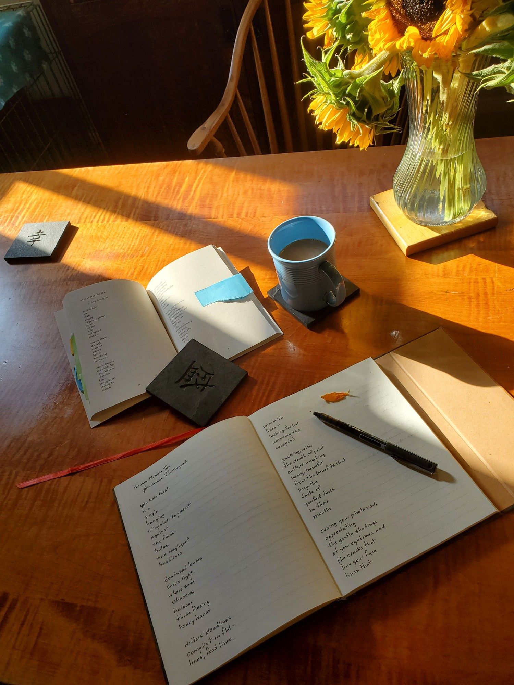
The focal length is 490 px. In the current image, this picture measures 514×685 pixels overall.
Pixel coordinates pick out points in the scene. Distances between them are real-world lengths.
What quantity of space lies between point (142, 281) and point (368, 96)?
47 cm

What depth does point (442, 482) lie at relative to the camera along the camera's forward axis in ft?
1.74

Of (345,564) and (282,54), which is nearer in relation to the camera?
(345,564)

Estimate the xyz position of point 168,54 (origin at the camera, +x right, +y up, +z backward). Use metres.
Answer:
(-0.34, 1.10, -1.87)

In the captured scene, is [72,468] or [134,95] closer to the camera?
[72,468]

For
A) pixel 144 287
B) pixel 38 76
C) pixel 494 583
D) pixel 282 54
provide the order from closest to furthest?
pixel 494 583 < pixel 144 287 < pixel 282 54 < pixel 38 76

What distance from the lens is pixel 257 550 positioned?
51 centimetres

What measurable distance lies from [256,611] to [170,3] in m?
1.95

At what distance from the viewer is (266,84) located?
1.79m

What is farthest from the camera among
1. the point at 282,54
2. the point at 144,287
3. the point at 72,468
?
the point at 282,54

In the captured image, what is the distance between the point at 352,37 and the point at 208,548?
611 millimetres

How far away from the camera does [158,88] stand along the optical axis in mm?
1975

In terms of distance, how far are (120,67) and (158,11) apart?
0.28 meters

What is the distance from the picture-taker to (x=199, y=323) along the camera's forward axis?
0.76m

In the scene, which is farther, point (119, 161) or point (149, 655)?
point (119, 161)

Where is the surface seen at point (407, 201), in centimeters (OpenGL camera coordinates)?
(23, 22, -76)

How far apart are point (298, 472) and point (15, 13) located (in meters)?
2.11

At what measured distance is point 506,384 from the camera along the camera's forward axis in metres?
0.60

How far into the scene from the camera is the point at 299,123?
55.7 inches

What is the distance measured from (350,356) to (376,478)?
0.61 feet

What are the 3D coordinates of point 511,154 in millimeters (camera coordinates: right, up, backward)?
(462, 342, -886)

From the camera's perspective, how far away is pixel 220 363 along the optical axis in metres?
0.70

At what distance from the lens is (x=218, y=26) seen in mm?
1756
